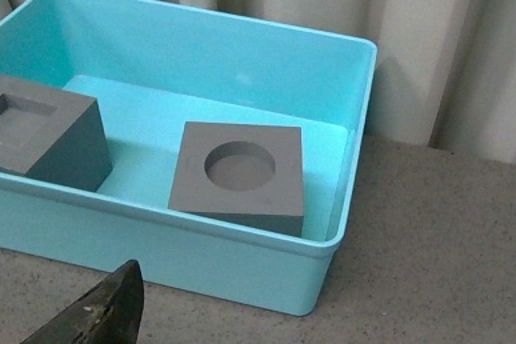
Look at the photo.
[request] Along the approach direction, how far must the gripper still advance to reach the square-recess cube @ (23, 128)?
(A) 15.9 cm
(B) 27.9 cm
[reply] B
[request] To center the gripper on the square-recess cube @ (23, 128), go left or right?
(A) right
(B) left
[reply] B
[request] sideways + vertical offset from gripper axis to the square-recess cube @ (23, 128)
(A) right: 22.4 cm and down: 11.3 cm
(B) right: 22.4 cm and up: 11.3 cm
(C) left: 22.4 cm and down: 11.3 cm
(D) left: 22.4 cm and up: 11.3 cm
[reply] C
